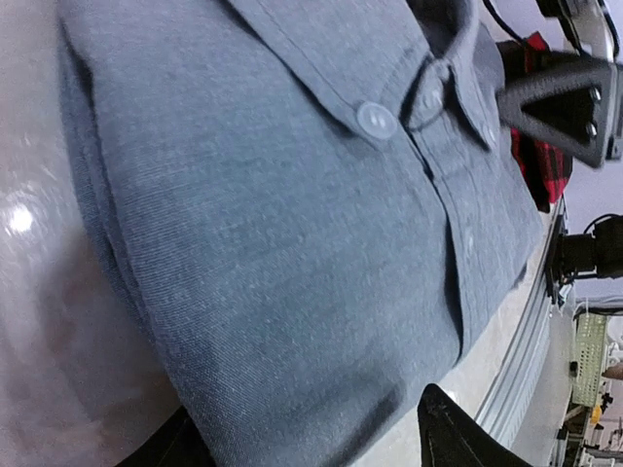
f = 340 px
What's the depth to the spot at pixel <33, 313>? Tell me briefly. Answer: Looks like 2.7 inches.
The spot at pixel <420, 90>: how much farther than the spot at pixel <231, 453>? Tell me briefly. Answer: Roughly 1.4 inches.
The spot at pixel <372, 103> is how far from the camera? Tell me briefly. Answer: I'd estimate 3.6 inches.
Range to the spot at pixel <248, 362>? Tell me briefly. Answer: Maybe 2.7 inches.
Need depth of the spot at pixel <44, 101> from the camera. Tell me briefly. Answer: It's roughly 2.8 inches from the lens.
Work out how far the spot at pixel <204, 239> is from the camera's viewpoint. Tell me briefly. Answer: It's roughly 2.6 inches from the lens.
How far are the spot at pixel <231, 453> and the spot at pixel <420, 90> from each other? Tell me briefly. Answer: I'd say 4.6 inches.
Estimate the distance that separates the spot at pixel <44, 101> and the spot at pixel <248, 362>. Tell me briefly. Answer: It's about 3.5 inches.
